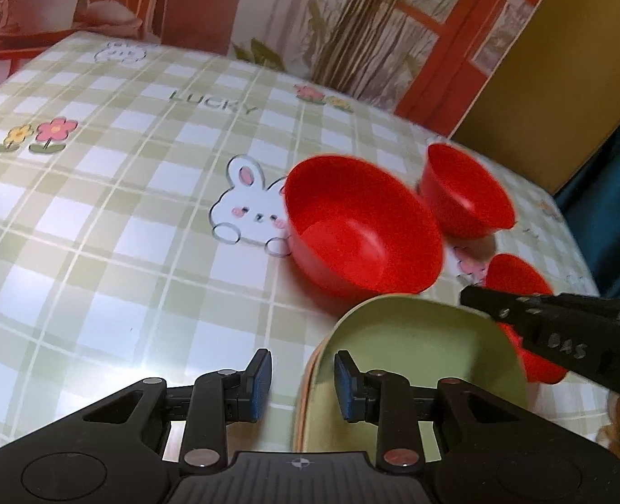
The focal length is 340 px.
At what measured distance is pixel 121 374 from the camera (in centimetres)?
13.4

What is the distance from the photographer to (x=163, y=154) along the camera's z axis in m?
0.242

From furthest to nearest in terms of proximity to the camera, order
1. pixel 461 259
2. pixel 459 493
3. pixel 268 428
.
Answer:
pixel 461 259
pixel 268 428
pixel 459 493

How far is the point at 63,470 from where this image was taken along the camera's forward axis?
1.52 inches

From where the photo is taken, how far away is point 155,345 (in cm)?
15.0

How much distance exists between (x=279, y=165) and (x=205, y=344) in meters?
0.171

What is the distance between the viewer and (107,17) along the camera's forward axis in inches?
13.05

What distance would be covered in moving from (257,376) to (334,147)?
10.51 inches

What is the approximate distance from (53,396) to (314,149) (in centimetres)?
28.6

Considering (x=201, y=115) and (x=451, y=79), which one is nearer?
(x=201, y=115)

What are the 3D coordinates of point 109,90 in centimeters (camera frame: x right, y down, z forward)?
(-22.0, -18.3, 28.5)

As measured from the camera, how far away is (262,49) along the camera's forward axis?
421 millimetres

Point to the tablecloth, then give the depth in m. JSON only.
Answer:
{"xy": [80, 242], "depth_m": 0.166}

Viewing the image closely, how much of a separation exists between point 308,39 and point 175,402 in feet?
1.562

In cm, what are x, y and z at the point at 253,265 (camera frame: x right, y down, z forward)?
(-3.5, 0.8, 20.5)

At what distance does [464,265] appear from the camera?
28.4cm

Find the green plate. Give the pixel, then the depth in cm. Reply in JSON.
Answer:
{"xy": [416, 356], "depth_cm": 17.4}

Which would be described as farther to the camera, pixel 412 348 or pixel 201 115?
pixel 201 115

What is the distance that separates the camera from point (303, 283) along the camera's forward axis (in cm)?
20.9
